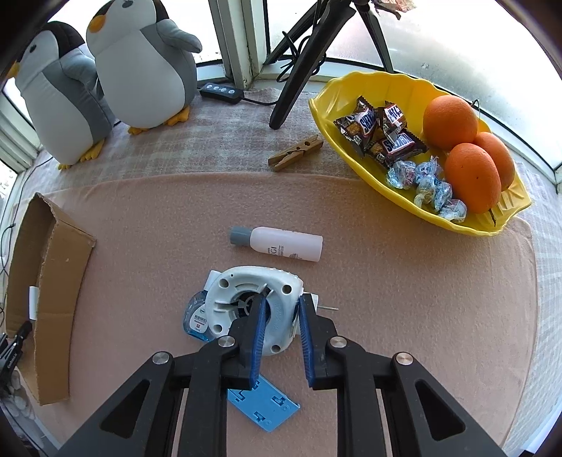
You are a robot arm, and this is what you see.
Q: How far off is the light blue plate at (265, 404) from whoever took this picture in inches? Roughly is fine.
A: 5 inches
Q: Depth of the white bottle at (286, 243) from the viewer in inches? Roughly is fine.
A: 6 inches
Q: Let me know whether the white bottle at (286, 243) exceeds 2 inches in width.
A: nope
